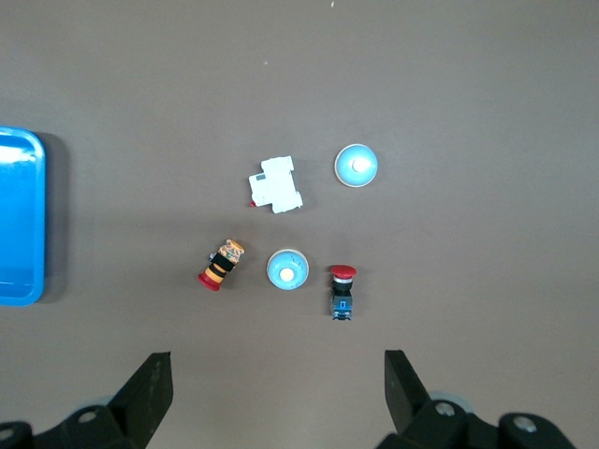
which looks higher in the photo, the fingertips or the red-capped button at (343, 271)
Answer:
the red-capped button at (343, 271)
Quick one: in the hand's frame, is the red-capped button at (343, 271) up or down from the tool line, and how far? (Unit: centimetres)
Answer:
down: 5.2 centimetres
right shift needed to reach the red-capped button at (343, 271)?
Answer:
yes
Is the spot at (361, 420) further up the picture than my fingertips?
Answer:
no
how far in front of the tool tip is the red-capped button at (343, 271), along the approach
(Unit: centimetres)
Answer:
37.3 centimetres
